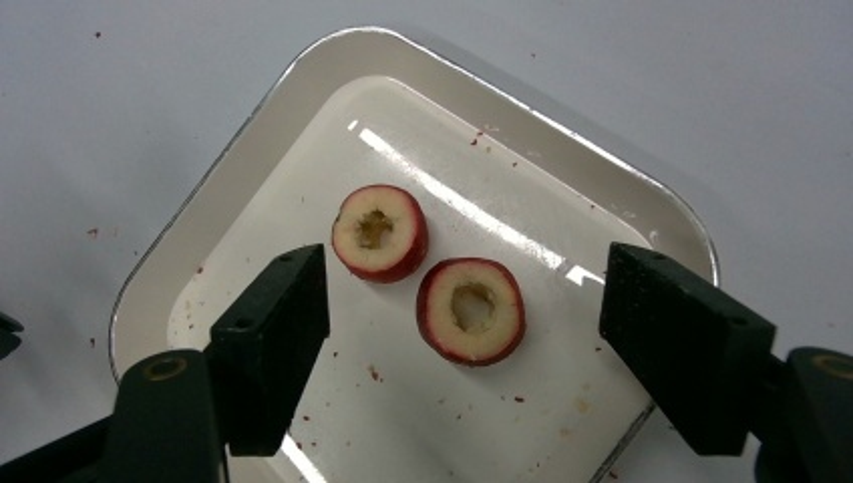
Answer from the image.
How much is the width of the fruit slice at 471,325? 2.8 cm
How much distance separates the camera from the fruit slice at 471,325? 11.7 cm
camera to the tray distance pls 15.8 cm
